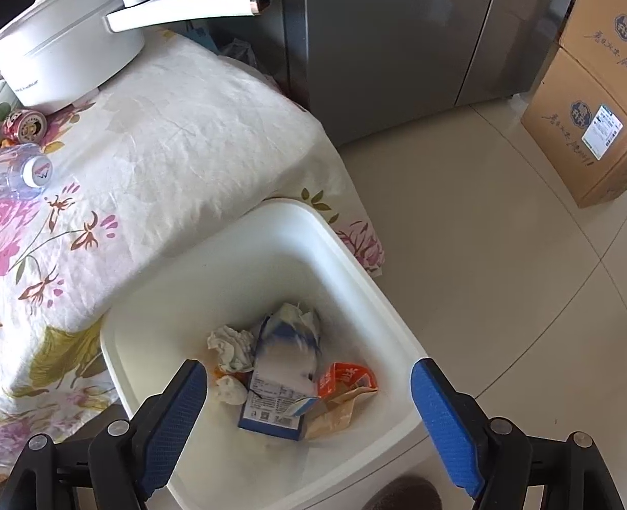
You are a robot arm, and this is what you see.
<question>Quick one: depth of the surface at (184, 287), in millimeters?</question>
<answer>284 millimeters</answer>
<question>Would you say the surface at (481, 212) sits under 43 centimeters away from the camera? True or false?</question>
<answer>false</answer>
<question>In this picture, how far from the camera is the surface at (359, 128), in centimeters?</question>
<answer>57.2 centimeters</answer>
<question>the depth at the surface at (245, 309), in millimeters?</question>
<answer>416 millimeters</answer>
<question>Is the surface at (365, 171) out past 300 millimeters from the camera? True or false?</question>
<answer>true</answer>
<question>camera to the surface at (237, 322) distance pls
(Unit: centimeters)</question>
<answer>42.9 centimeters</answer>
